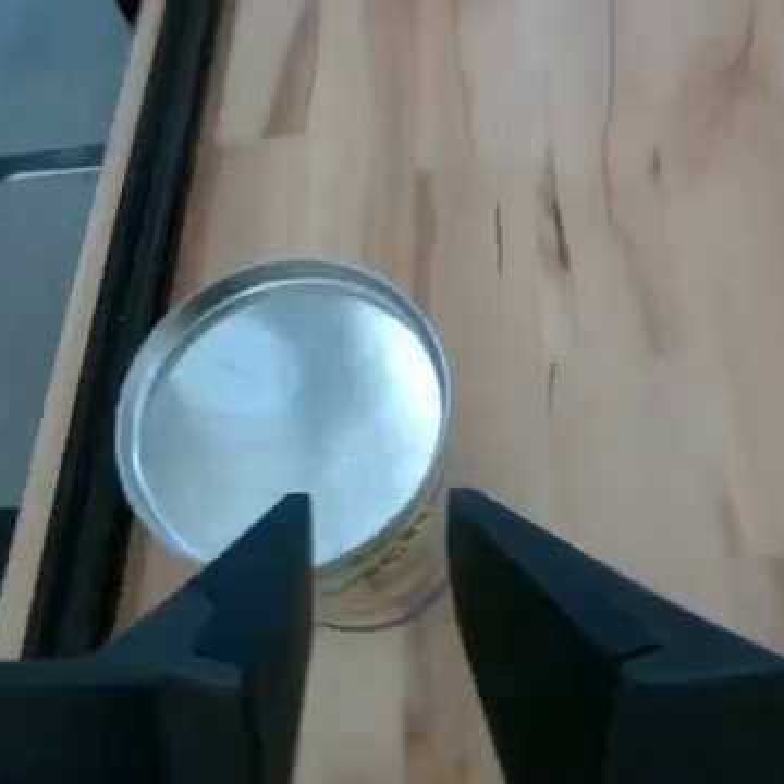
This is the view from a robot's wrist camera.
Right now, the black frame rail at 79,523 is 15.5 cm from the gripper tips.
